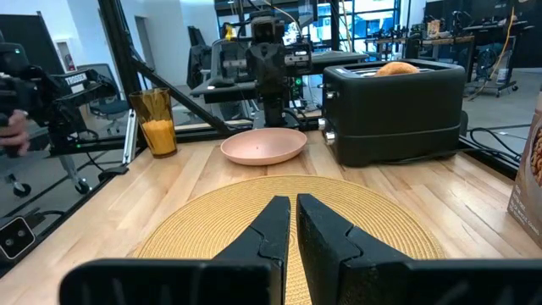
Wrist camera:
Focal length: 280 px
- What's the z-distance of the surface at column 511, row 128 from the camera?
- 2506mm.
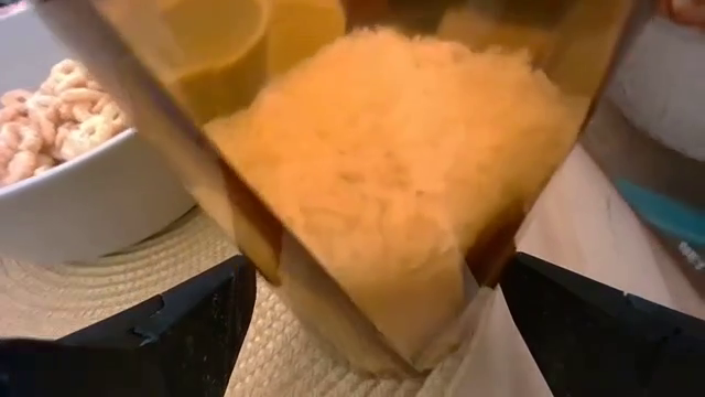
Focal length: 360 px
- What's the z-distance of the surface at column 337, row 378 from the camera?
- 128mm.
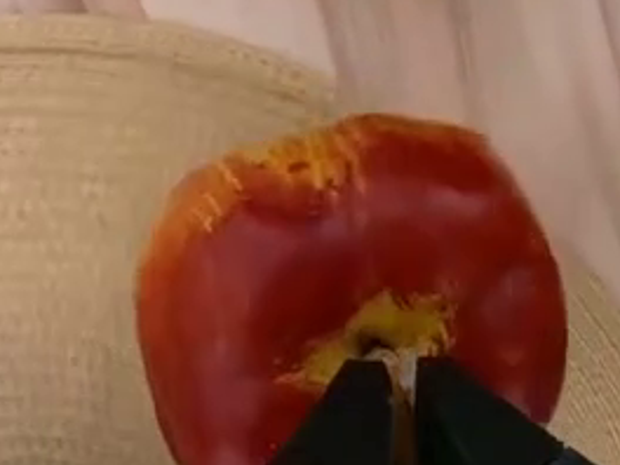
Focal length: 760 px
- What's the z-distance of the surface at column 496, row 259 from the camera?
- 109mm.
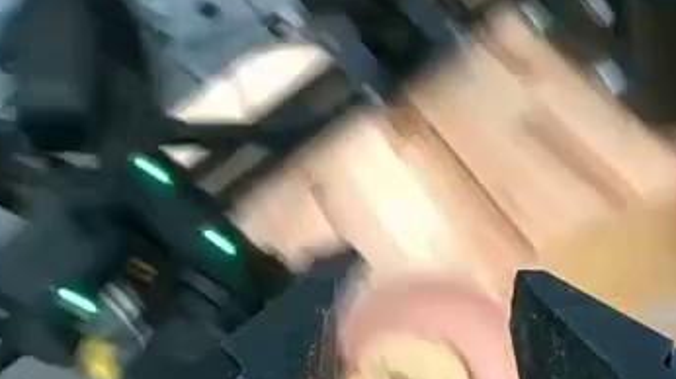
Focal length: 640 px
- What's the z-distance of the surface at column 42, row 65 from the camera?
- 347mm.
